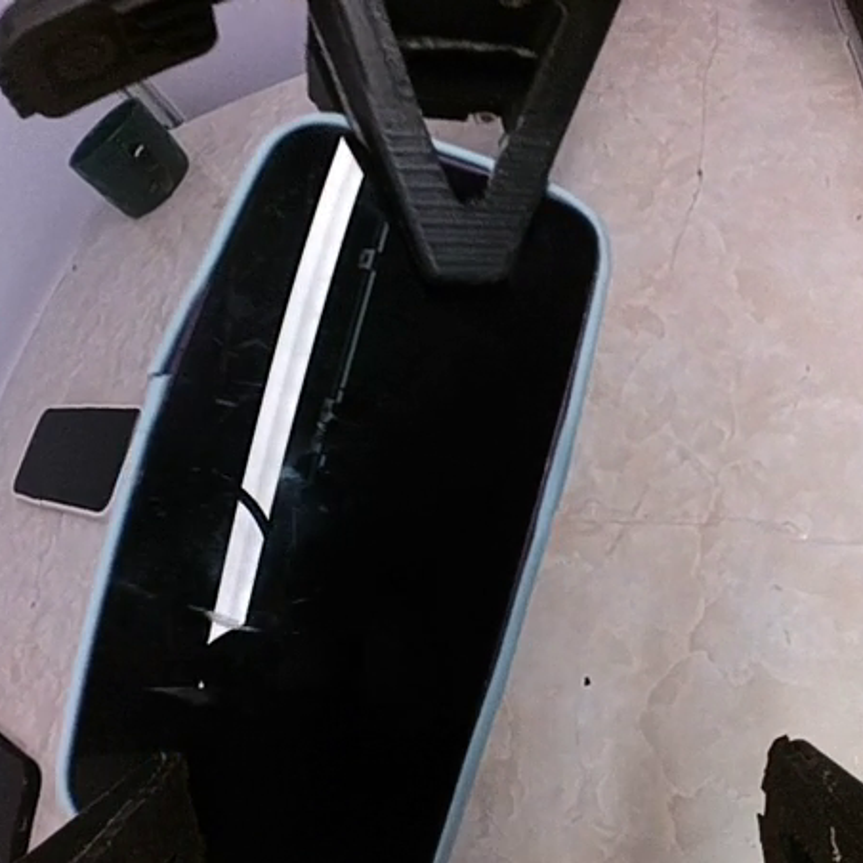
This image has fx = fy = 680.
Input: How far is the phone located at (x=71, y=466) from my fingertips? Answer in metres.
Output: 0.406 m.
